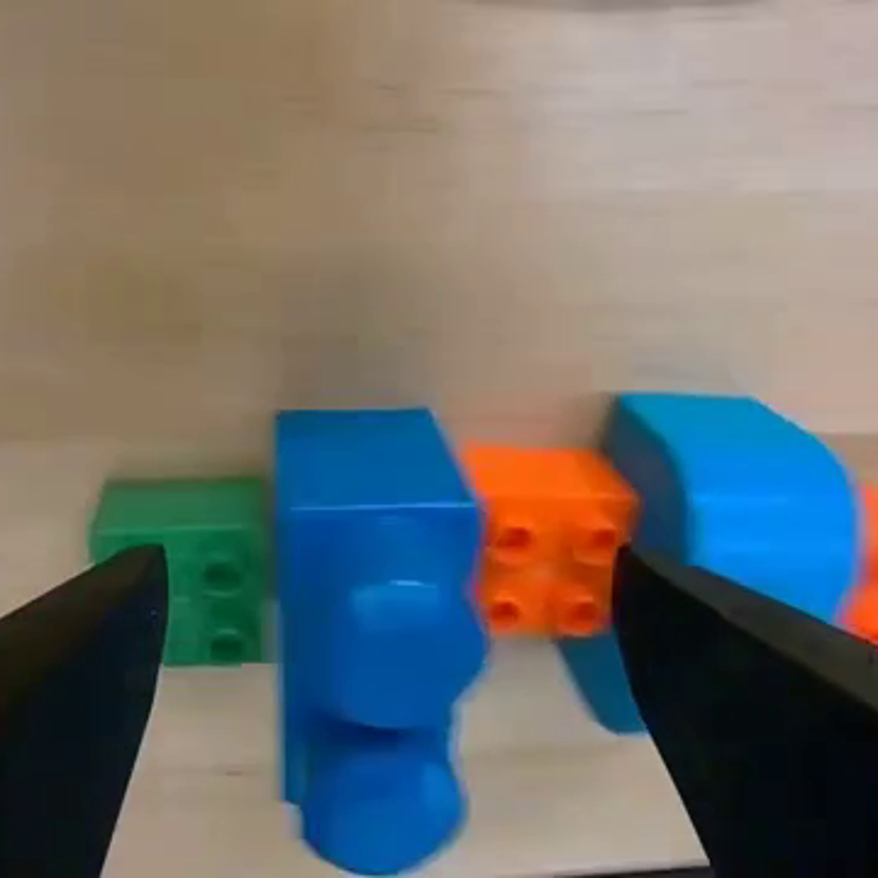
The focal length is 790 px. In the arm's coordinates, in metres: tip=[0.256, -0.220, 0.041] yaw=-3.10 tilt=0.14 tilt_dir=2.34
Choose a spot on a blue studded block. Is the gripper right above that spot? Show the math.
Blue studded block: pixel (371, 640)
Going straight down, the gripper lands at: (396, 577)
Offset right in the picture ≈ -0.004 m
Offset up in the picture ≈ -0.007 m
Picture right, in the arm's axes = (cos(yaw), sin(yaw)) = (cos(-3.10), sin(-3.10)) = (-0.999, -0.042)
Picture up, in the arm's axes = (-sin(yaw), cos(yaw)) = (0.042, -0.999)
Move = offset right × picture right + offset up × picture up = -0.004 × (-0.999, -0.042) + (-0.007) × (0.042, -0.999) = (0.004, 0.007) m
Goal = tip + move = (0.256, -0.220) + (0.004, 0.007) = (0.260, -0.213) m
Distance to move = √(0.004² + 0.007²) = 0.008 m
Lined up (within 0.02 m)? 0.008 < 0.02, so yes
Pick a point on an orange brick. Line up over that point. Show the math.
Orange brick: pixel (540, 537)
Going straight down, the gripper lands at: (396, 577)
Offset right in the picture ≈ 0.030 m
Offset up in the picture ≈ -0.010 m (measured in the arm's xy plane; from this camera angle, the point appears above the landing spot)
Picture right, in the arm's axes = (cos(yaw), sin(yaw)) = (cos(-3.10), sin(-3.10)) = (-0.999, -0.042)
Picture up, in the arm's axes = (-sin(yaw), cos(yaw)) = (0.042, -0.999)
Move = offset right × picture right + offset up × picture up = 0.030 × (-0.999, -0.042) + (-0.010) × (0.042, -0.999) = (-0.030, 0.009) m
Goal = tip + move = (0.256, -0.220) + (-0.030, 0.009) = (0.226, -0.211) m
Distance to move = √((-0.030)² + 0.009²) = 0.031 m
Lined up before the move (within 0.02 m)? 0.031 ≥ 0.02, so no
